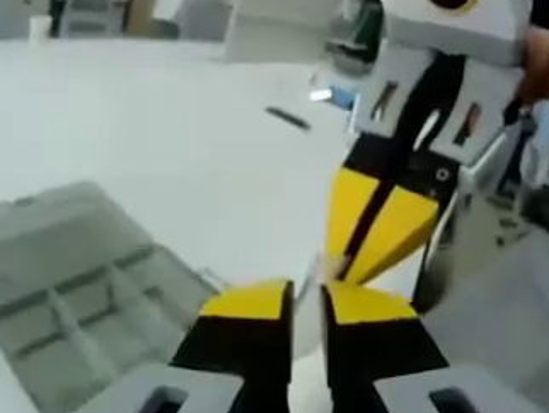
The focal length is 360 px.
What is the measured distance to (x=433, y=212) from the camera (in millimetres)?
135

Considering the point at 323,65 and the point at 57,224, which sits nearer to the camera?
the point at 57,224

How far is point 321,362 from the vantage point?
11.26 inches

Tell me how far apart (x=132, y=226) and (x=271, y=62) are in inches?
48.43

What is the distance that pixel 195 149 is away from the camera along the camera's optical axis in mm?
559

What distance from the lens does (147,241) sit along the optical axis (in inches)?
11.96

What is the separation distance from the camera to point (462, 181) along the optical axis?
141mm

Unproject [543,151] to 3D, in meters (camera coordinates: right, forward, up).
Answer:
(1.710, 1.842, 0.262)

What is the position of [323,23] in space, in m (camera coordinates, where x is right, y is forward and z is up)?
(0.223, 1.528, 0.850)

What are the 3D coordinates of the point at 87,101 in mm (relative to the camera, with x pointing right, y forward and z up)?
(-358, 602, 179)

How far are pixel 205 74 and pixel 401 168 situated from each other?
931mm

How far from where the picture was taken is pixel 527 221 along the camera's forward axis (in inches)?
88.84

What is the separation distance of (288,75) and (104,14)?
7.847ft

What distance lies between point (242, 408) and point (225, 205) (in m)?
0.399

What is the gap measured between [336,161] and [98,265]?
0.497m

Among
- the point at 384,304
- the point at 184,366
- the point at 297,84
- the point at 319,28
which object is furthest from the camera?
the point at 319,28

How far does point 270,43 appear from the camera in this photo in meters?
1.301

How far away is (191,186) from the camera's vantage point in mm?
469

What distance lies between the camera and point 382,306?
0.310 feet

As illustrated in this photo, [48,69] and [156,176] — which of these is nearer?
[156,176]

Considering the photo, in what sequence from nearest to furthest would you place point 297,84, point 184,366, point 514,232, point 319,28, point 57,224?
point 184,366, point 57,224, point 297,84, point 319,28, point 514,232

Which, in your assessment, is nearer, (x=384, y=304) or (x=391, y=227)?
(x=384, y=304)

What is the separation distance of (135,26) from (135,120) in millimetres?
3638
